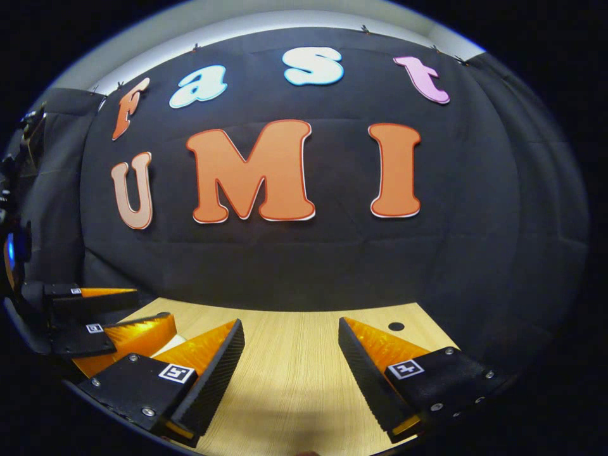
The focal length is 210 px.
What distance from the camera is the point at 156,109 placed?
1.598 feet

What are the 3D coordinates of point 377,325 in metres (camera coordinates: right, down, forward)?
(0.243, 0.346, 0.550)

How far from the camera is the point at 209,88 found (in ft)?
1.553

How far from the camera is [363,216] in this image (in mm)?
561

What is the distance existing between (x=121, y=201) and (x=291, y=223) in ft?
2.304

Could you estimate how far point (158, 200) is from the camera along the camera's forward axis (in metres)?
0.561

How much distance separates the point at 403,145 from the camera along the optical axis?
1.636 feet

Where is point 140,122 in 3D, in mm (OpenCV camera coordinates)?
(-625, -489, 496)

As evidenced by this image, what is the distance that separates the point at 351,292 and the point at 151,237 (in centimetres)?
75.3

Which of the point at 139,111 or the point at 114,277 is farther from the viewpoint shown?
the point at 114,277

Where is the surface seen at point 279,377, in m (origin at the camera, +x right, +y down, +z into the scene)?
(-0.049, 0.412, 0.366)

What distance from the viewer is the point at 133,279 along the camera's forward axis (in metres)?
0.665

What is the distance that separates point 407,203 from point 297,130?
391 mm

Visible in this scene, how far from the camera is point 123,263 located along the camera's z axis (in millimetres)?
638

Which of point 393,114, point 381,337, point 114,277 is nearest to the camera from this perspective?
point 381,337

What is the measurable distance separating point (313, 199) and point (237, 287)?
1.378 ft

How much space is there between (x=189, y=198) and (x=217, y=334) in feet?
1.858

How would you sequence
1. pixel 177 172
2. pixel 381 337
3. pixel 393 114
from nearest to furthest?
1. pixel 381 337
2. pixel 393 114
3. pixel 177 172

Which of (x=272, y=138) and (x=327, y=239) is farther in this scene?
(x=327, y=239)

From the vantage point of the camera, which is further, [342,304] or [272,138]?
[342,304]

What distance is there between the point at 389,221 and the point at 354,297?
30.7cm

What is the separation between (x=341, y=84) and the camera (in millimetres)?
454

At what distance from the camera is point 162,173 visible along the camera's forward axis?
53.9 cm
